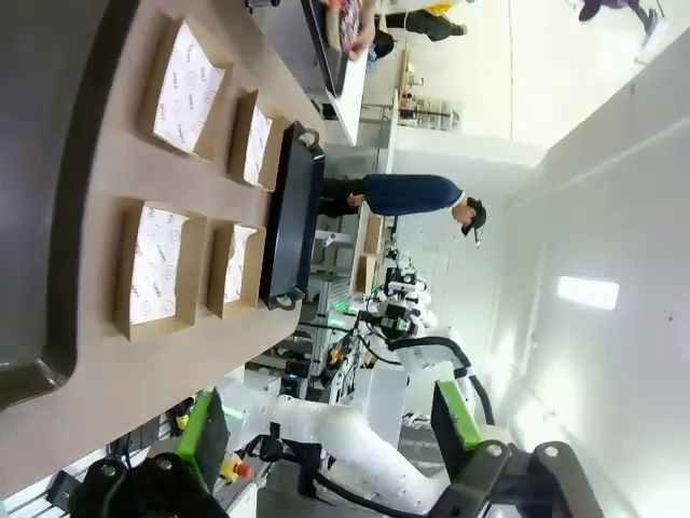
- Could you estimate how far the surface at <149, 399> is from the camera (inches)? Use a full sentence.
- The surface at <149, 399> sits 16.8 inches from the camera.
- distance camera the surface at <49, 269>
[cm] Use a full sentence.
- The camera sees the surface at <49, 269> at a depth of 25.7 centimetres.
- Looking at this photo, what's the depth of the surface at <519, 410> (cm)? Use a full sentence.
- The surface at <519, 410> is at a depth of 355.7 centimetres.
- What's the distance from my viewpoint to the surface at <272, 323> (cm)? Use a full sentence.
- The surface at <272, 323> sits 87.0 centimetres from the camera.
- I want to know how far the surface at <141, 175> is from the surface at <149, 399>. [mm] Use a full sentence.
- Between the surface at <141, 175> and the surface at <149, 399>, the distance is 271 millimetres.
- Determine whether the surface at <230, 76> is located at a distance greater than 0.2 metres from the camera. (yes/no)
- Yes
